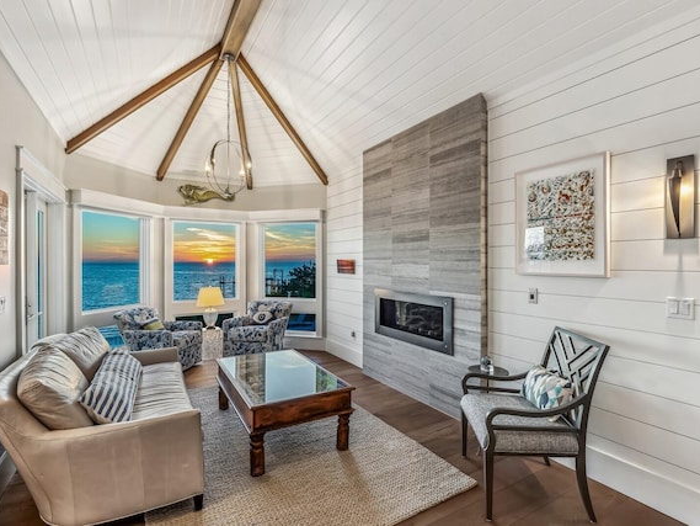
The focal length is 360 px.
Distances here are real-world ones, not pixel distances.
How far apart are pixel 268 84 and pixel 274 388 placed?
3.74 metres

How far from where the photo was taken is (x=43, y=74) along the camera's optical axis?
289cm

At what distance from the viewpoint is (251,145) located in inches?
226

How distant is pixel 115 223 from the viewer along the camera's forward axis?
531 centimetres

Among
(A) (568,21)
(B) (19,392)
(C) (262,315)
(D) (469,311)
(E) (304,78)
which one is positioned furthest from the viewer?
(C) (262,315)

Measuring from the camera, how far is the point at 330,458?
2.69 m

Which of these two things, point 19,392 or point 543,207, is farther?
point 543,207

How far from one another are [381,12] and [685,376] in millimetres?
3355

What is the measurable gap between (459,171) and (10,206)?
12.0 ft

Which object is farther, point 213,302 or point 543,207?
point 213,302

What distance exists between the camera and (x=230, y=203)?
6251mm

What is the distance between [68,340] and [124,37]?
2.59 metres

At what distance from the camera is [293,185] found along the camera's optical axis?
6.22m

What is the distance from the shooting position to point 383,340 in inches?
176

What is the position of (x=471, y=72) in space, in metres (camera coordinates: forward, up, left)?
(3.07, 1.63, -1.05)

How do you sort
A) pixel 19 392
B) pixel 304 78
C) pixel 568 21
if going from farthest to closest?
pixel 304 78 > pixel 568 21 > pixel 19 392

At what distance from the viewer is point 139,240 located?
5.64 m

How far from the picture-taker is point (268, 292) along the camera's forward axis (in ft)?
21.0

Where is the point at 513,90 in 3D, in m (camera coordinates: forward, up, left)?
(3.00, 1.44, -1.37)

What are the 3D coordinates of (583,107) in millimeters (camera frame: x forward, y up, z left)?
(2549, 1104, -1667)

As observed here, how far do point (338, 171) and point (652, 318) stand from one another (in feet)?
14.3

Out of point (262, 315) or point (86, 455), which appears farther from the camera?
point (262, 315)

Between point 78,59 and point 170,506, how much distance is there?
11.5 ft
